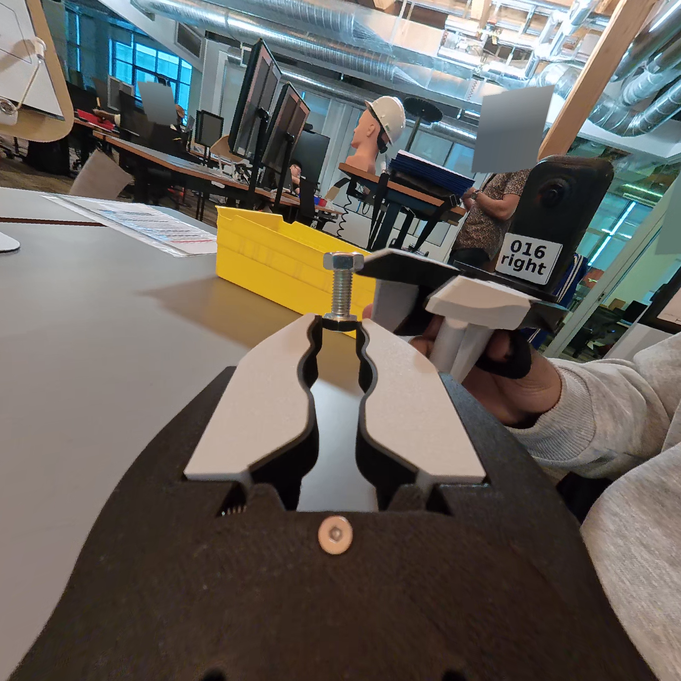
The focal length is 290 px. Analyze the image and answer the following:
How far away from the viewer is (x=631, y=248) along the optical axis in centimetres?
319.9

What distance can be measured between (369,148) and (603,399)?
174.5cm

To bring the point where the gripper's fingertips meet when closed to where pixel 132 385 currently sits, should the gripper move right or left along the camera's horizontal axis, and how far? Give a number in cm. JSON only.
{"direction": "left", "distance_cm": 15.5}

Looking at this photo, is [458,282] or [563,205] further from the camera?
[563,205]

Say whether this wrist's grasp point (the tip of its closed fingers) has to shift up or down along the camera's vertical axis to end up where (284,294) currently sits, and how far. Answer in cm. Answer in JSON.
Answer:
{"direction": "up", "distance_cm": 6.1}

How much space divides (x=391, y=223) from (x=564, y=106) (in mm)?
1800

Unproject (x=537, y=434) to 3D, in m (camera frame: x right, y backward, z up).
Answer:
(0.181, -0.263, -0.086)

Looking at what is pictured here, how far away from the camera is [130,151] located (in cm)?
189.9

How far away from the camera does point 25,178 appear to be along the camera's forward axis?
286.4 centimetres

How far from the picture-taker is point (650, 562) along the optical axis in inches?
6.52

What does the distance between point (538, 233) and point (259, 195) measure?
3078 millimetres

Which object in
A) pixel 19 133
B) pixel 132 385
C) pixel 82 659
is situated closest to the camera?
pixel 82 659

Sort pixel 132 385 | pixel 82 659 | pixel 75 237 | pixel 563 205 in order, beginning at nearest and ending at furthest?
pixel 82 659, pixel 563 205, pixel 132 385, pixel 75 237

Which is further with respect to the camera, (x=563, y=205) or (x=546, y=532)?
(x=563, y=205)

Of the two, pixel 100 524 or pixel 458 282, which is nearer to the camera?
pixel 100 524

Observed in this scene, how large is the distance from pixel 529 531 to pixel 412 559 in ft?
0.08

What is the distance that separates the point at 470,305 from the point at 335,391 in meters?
0.20

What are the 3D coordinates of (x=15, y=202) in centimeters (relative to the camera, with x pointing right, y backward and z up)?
(-50.2, -44.1, 21.3)

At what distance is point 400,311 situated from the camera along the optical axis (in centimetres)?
18.5

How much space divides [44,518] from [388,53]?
541.7 cm

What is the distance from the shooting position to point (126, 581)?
4.5cm

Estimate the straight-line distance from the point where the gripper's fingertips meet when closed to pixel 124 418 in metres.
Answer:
0.16

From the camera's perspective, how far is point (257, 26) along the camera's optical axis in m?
4.44

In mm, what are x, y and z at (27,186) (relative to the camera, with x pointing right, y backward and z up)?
(-2941, -2682, 1443)

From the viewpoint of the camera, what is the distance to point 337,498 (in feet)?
0.63

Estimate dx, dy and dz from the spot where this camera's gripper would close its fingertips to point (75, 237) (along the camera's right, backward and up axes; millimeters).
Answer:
(-375, -262, 137)

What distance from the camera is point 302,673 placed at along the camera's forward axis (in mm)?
37
